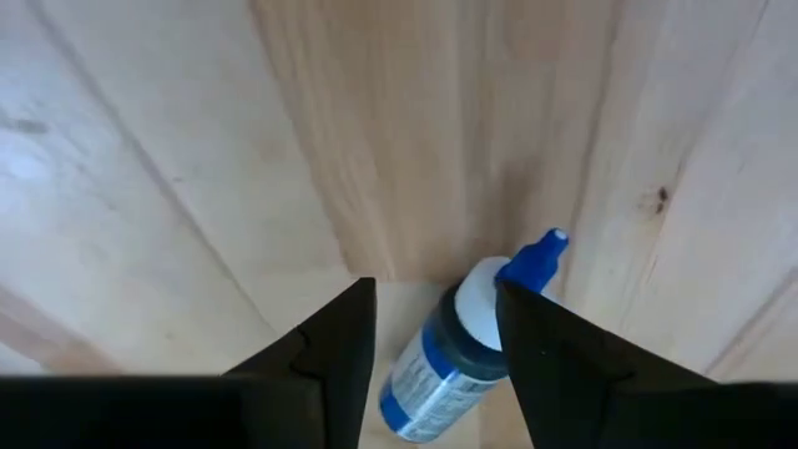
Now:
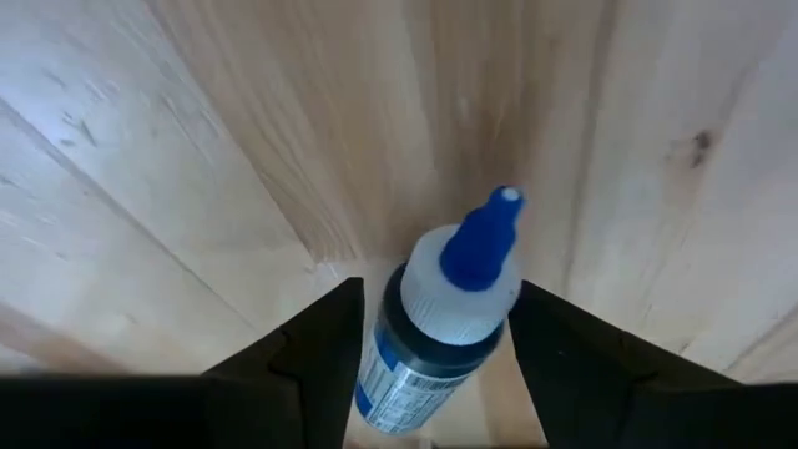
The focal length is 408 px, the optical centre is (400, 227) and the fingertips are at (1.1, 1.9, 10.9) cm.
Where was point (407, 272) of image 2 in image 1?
[460, 292]
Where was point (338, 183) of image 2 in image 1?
[389, 218]
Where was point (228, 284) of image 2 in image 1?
[271, 302]
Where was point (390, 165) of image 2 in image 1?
[434, 208]
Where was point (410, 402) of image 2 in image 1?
[458, 408]
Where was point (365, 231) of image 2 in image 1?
[401, 258]
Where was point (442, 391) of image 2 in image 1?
[482, 394]
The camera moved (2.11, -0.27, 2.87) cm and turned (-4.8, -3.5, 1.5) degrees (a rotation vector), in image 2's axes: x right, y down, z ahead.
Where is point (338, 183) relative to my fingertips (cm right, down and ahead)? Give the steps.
Match in image 1: (389, 218)
Lens distortion: small
Corrected for the turn = (389, 218) rotated by (4.8, 3.5, -1.5) degrees = (413, 184)
Parallax in x = 413 - 338 = 75 px
Pixels from centre = 413 - 400 = 13 px
Depth = (focal length * move right - pixels from centre * move ahead) / parallax = (408 * 2.11 - 13 * 2.87) / 75 = (860.88 - 37.31) / 75 = 823.57 / 75 = 11.0 cm
Right of the camera = (x - centre x) * depth / focal length = (338 - 400) * 11.0 / 408 = -1.7 cm
Down from the camera = (y - centre y) * depth / focal length = (183 - 227) * 11.0 / 408 = -1.2 cm
From the fingertips = (right, down, depth) - fingertips = (-1.7, -1.2, 11.0) - (1.1, 1.9, 10.9) = (-2.8, -3.1, 0.1) cm
Between the fingers? no
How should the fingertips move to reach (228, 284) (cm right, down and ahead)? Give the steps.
Match in image 1: (271, 302)
Lens distortion: small
Corrected for the turn = (271, 302) rotated by (4.8, 3.5, -1.5) degrees = (301, 269)
Parallax in x = 301 - 228 = 73 px
Pixels from centre = 301 - 400 = -99 px
Depth = (focal length * move right - pixels from centre * move ahead) / parallax = (408 * 2.11 - (-99) * 2.87) / 73 = (860.88 - (-284.13)) / 73 = 1145.01 / 73 = 15.7 cm
Right of the camera = (x - centre x) * depth / focal length = (228 - 400) * 15.7 / 408 = -6.6 cm
Down from the camera = (y - centre y) * depth / focal length = (284 - 227) * 15.7 / 408 = 2.2 cm
From the fingertips = (right, down, depth) - fingertips = (-6.6, 2.2, 15.7) - (1.1, 1.9, 10.9) = (-7.7, 0.3, 4.8) cm
Between the fingers? no
